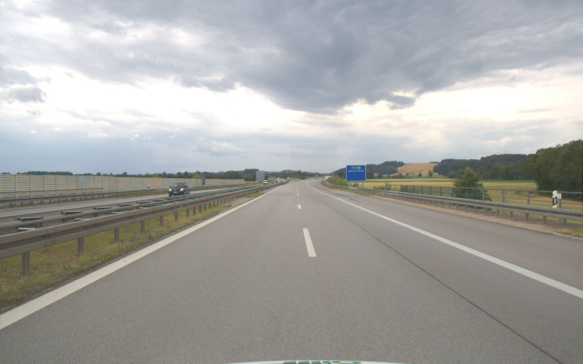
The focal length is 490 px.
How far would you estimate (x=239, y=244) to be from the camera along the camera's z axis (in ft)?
38.8

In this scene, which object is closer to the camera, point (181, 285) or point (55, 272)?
point (181, 285)

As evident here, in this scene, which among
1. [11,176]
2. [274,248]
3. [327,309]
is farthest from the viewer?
[11,176]

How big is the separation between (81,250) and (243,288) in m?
4.59

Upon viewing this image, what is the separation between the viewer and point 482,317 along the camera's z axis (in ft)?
18.8

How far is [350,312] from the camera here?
5.78 m

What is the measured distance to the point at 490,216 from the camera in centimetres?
2185

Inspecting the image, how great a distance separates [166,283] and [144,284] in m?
0.33

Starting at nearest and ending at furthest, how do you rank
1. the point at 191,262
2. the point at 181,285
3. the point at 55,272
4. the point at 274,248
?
the point at 181,285 < the point at 55,272 < the point at 191,262 < the point at 274,248

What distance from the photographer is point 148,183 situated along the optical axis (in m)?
68.8

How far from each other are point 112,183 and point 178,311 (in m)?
51.3

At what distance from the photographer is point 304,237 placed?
1345 centimetres

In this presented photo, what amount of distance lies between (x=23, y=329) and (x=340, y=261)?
5.77 m

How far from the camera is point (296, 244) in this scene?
11935 mm

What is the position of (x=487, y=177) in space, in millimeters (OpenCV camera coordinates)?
(16721, -142, 42790)

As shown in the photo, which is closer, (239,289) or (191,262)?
(239,289)

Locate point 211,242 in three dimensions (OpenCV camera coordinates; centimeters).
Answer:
(-211, 151, 1217)

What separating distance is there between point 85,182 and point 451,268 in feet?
145

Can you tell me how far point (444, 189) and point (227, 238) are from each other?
22.5m

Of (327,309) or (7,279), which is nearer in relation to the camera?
(327,309)

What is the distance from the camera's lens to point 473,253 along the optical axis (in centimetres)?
1089

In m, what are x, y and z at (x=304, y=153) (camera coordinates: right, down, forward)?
(0.77, -2.36, 48.61)

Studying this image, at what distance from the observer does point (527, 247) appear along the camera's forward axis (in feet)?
39.4
